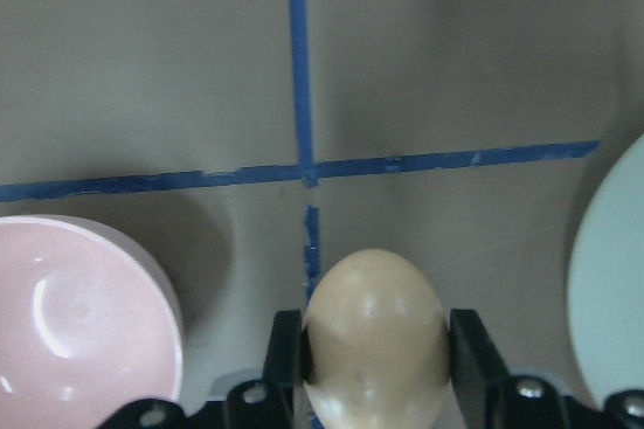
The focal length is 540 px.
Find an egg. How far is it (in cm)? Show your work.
Location: (378, 334)
Edges: (309, 338), (448, 338)
Span in the image = 448 - 309 = 139 px
Real span ≈ 3.9 cm
Depth = focal length · real span / span in the image = 540 · 3.9 / 139 = 15.2 cm
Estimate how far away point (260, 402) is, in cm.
11.1
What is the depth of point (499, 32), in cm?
32.9
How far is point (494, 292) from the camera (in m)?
0.35
